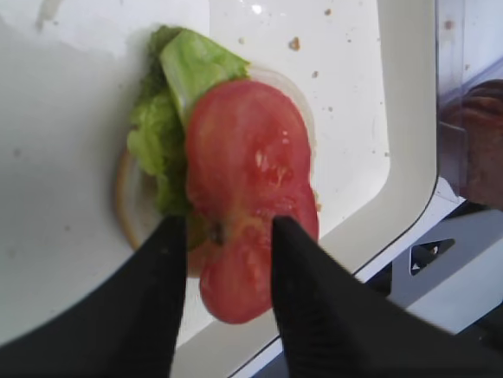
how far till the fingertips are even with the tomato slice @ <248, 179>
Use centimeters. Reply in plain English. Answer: The fingertips would come level with the tomato slice @ <248, 179> after a forward move of 1.5 cm.
